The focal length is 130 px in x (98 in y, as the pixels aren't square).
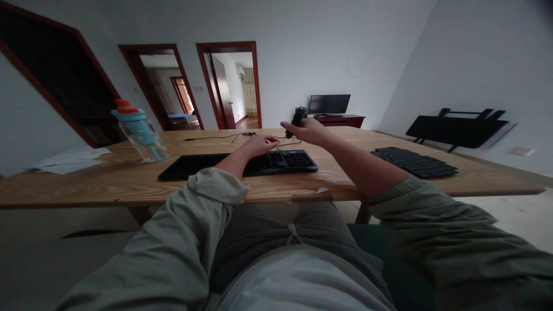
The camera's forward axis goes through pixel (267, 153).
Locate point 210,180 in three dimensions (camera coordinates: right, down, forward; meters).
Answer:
(-0.099, 0.062, 0.231)

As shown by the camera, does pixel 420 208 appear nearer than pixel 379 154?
Yes

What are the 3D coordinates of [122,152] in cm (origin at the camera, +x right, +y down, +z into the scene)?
(-60.4, -0.6, 55.5)

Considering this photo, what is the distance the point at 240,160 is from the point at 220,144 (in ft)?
1.12

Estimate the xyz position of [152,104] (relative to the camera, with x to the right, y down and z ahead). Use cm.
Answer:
(-224.8, -127.4, 260.0)

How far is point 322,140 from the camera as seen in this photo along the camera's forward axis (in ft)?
0.89

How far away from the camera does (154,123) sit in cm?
259.2

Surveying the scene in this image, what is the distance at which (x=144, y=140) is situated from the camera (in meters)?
0.40

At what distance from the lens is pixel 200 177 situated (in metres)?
0.23

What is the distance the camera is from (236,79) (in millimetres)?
4507

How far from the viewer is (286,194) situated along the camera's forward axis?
0.28 metres

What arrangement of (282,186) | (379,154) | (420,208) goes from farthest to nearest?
(379,154)
(282,186)
(420,208)

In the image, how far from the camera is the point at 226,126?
304.1cm

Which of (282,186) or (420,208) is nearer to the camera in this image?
(420,208)

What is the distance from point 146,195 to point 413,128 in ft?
10.47

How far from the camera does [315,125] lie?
0.31m

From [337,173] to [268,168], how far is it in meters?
0.18

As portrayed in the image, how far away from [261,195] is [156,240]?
175 millimetres

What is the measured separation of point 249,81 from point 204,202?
628.4 centimetres

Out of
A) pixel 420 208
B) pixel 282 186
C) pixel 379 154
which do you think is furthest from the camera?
pixel 379 154

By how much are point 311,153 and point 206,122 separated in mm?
2834

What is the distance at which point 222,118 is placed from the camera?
2825 millimetres
